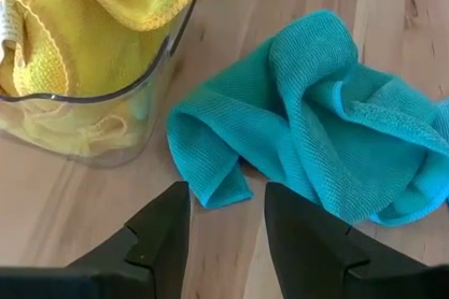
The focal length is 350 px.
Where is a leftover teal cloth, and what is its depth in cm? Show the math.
Location: (324, 120)
Endpoints: (249, 54), (361, 219)
Size in pixels = √((361 − 249)² + (219 − 54)²) = 199 px
True size ≈ 13.1 cm
Distance = focal length × true size ÷ size in pixels = 350 × 13.1 ÷ 199 = 23.0 cm
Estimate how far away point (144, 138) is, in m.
0.235
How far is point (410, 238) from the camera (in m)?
0.232
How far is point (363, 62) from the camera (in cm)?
28.9
